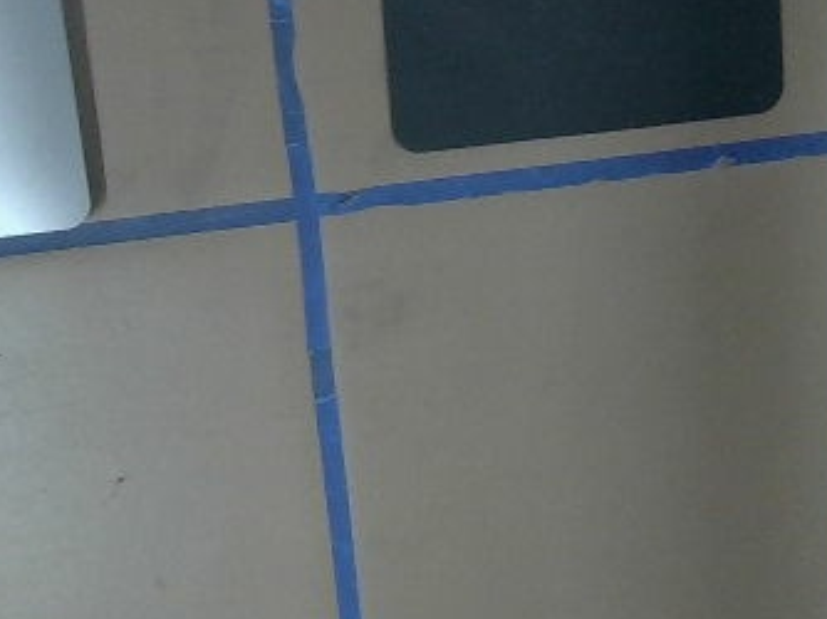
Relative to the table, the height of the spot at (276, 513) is 0.0 cm.
